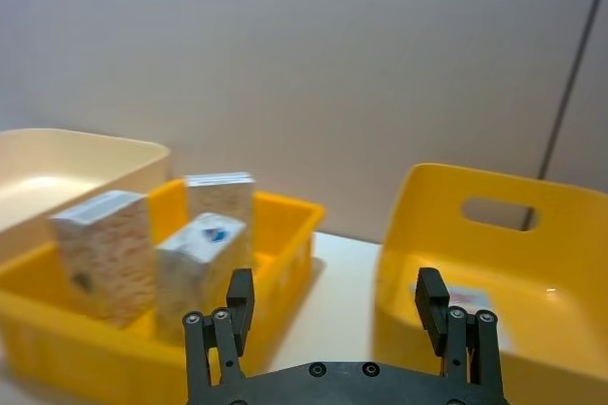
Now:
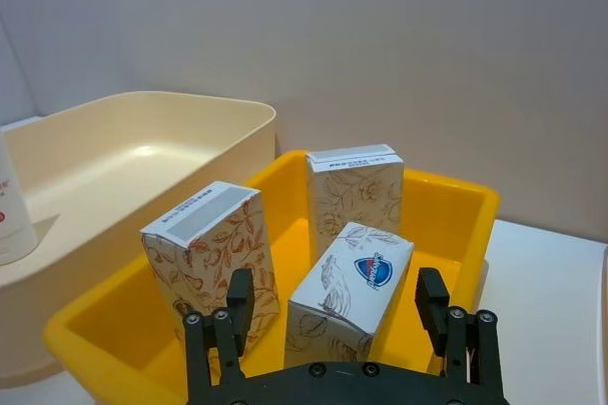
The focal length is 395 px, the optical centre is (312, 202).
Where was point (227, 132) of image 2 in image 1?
[125, 166]
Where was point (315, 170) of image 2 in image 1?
[189, 185]
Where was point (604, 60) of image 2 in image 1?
[391, 124]
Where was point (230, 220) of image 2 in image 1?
[124, 213]
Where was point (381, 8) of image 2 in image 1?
[250, 78]
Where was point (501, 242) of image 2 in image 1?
[337, 250]
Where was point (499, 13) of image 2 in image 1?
[327, 89]
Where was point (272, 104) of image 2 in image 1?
[167, 145]
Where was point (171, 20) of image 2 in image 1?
[79, 70]
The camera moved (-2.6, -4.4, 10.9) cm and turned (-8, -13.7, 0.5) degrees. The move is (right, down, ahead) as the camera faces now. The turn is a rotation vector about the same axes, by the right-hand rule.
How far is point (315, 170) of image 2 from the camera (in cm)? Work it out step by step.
Match in image 1: (189, 185)
Lens distortion: small
With the camera's turn undone = (189, 185) rotated by (8, 13.7, -0.5) degrees = (286, 131)
Disparity in y = 131 - 170 = -39 px
Pixels from centre = 131 - 202 = -71 px
Depth = (focal length * move down - pixels from centre * move ahead) / disparity = (395 * (-4.4) - (-71) * 10.9) / (-39) = (-1738 - (-773.9)) / (-39) = -964.1 / (-39) = 24.7 cm
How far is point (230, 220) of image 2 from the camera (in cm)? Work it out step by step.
Match in image 1: (124, 213)
Lens distortion: small
With the camera's turn undone = (124, 213) rotated by (8, 13.7, -0.5) degrees = (229, 160)
Disparity in y = 160 - 220 = -60 px
Pixels from centre = 160 - 202 = -42 px
Depth = (focal length * move down - pixels from centre * move ahead) / disparity = (395 * (-4.4) - (-42) * 10.9) / (-60) = (-1738 - (-457.8)) / (-60) = -1280.2 / (-60) = 21.3 cm
